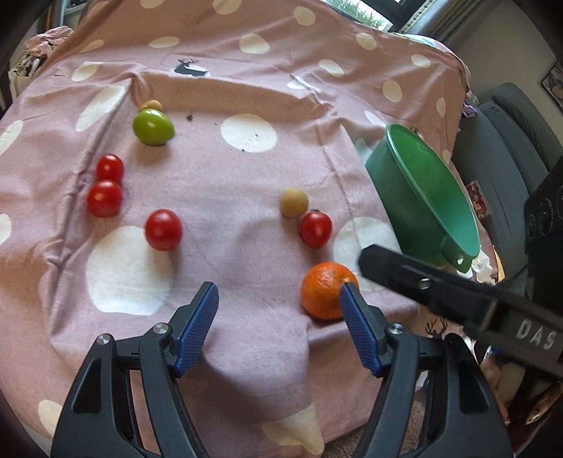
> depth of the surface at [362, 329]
around 80 millimetres
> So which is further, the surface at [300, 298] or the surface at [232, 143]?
the surface at [232, 143]
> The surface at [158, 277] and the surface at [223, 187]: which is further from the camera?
the surface at [223, 187]
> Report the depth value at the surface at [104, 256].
around 115 millimetres
